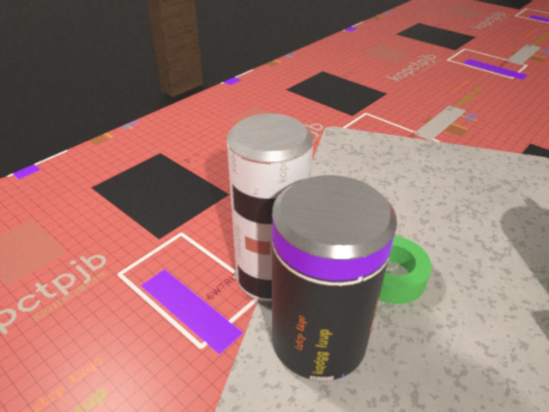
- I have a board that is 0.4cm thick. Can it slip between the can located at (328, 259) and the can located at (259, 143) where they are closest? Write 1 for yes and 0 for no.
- 1
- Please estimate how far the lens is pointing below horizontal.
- 40 degrees
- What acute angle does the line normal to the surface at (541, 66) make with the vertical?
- 0 degrees
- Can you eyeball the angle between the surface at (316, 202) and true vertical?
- 90 degrees
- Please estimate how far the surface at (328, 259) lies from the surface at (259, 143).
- 8.5cm
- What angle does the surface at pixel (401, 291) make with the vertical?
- 2 degrees
